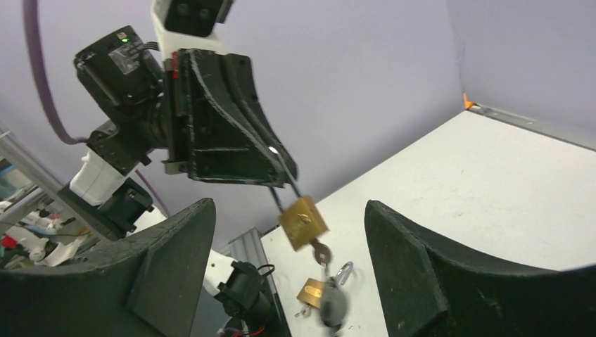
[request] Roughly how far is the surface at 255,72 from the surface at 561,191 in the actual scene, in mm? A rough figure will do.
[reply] About 665 millimeters apart.
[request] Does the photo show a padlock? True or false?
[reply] true
